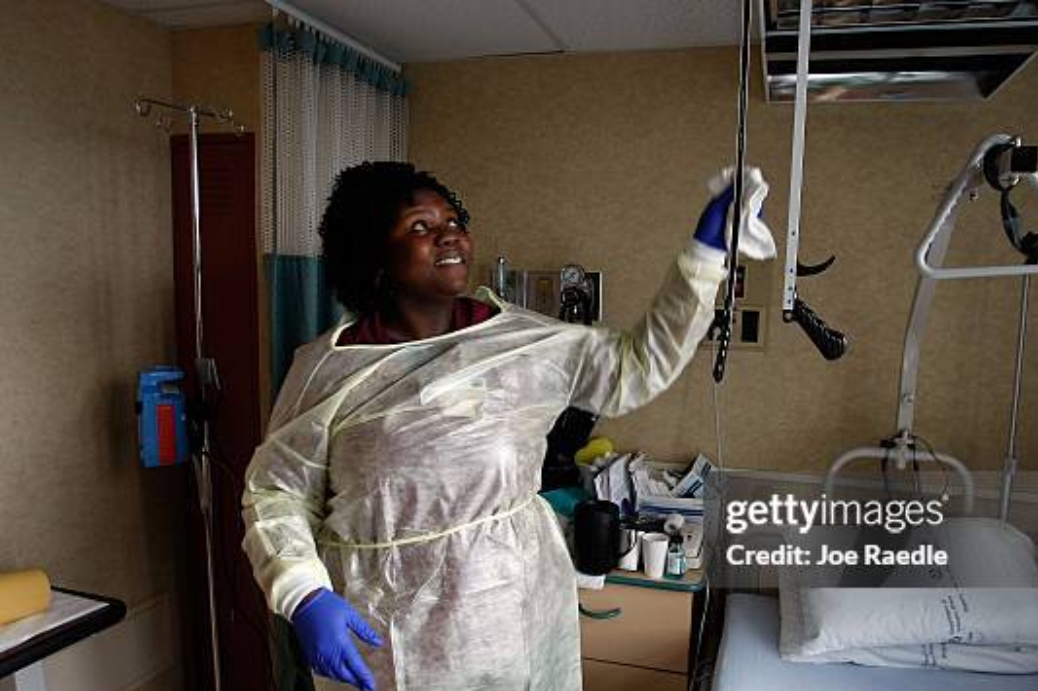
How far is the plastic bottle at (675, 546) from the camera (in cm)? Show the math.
Edge pixels: (675, 514), (676, 578)
Actual size ≈ 16.4 cm
Size in the image = √((676 − 675)² + (578 − 514)²) = 64 px
Focal length ≈ 730 px
Depth = focal length × actual size / size in the image = 730 × 16.4 / 64 = 187.1 cm
